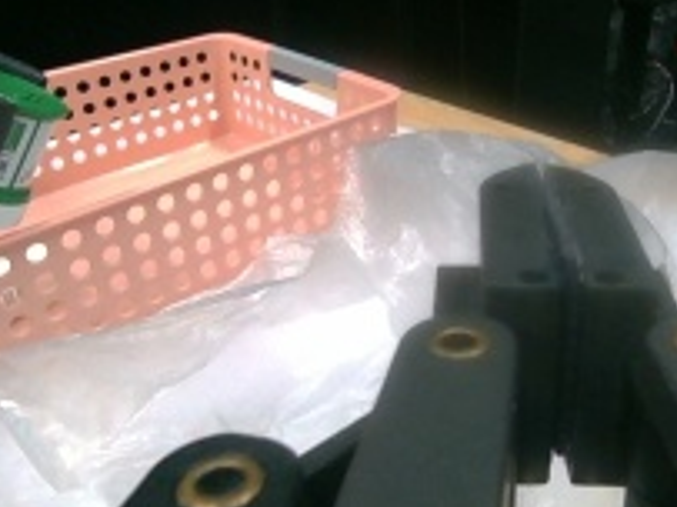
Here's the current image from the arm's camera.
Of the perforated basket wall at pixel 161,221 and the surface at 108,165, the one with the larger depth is the surface at 108,165.
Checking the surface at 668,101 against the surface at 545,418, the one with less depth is the surface at 545,418.
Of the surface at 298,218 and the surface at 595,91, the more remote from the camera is the surface at 595,91.
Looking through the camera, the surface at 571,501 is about 27 centimetres away.
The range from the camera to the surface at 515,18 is 153 centimetres.
